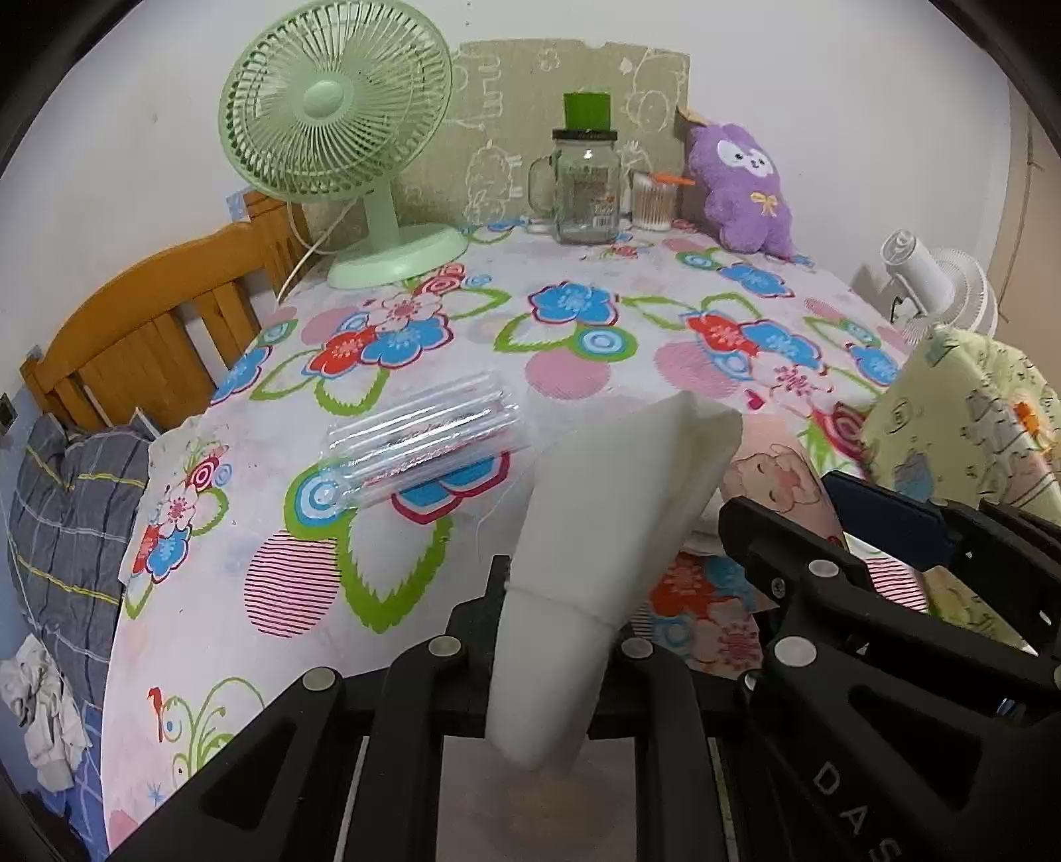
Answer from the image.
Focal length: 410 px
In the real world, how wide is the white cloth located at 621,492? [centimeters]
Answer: 2.6
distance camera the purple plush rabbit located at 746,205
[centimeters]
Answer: 38.4
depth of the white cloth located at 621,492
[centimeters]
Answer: 7.4
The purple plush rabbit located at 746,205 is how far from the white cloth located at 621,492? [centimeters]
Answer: 51.5
